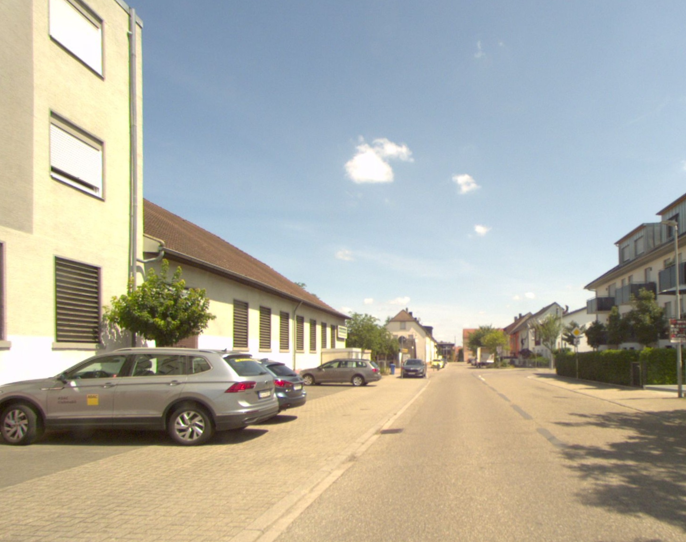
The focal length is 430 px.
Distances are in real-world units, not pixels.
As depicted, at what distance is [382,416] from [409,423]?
128cm

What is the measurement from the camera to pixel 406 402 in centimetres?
1513

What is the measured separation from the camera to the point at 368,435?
8.92m

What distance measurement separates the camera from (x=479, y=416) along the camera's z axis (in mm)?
11345

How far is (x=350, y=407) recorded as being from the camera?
46.9 feet

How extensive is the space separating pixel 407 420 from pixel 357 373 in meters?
12.3

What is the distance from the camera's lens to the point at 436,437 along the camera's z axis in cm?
826

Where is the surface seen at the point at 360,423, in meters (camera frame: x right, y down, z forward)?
(0.34, 3.77, 10.51)

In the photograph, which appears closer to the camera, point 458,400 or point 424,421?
point 424,421

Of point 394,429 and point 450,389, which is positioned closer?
point 394,429

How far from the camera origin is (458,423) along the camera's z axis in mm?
10361

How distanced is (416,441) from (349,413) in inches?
199

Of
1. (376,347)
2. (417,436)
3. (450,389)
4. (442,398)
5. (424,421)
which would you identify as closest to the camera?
(417,436)

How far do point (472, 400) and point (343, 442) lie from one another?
9.13 metres

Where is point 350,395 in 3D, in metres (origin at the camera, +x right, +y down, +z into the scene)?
(0.21, 5.35, 18.53)

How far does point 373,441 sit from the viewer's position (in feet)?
27.9

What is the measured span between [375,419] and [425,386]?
13143mm

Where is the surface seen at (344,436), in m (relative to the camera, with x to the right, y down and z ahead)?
(-0.05, 3.54, 9.14)

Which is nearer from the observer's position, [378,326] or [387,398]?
[387,398]

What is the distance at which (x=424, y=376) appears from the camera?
31495 mm

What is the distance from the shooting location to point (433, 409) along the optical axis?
13.0 metres

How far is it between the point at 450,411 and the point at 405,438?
4.29 m

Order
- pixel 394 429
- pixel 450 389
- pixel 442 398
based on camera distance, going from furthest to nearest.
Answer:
1. pixel 450 389
2. pixel 442 398
3. pixel 394 429
